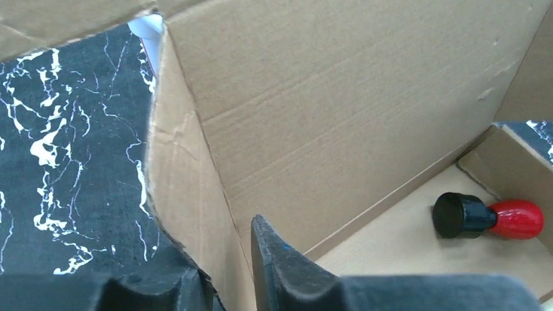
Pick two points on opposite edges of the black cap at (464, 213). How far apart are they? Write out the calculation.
Physical size ~ 3.7 cm
Edges: (464, 194), (464, 237)
Size in the image = 237 - 194 = 43 px
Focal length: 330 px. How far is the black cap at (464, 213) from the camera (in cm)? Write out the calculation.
Depth = focal length * physical size / size in the image = 330 * 3.7 / 43 = 28.4 cm
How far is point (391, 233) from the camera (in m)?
0.30
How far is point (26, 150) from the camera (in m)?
0.33
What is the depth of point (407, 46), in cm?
16.4
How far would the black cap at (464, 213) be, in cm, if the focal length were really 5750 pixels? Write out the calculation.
Depth = focal length * physical size / size in the image = 5750 * 3.7 / 43 = 494.8 cm
